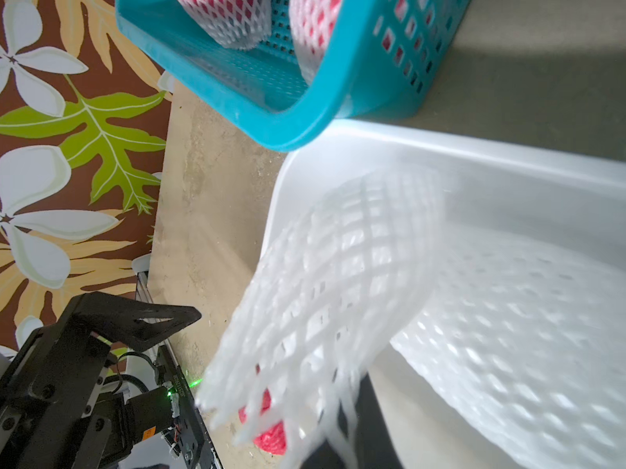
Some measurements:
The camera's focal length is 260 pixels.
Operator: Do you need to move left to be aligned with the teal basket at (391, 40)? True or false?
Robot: false
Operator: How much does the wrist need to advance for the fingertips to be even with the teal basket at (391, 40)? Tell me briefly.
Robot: Approx. 6.3 cm.
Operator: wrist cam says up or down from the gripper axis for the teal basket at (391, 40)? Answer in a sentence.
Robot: Shift up.
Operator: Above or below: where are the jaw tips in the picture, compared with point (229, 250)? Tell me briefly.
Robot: The jaw tips appear below point (229, 250) in the picture.
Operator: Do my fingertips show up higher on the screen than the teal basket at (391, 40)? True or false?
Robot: False.
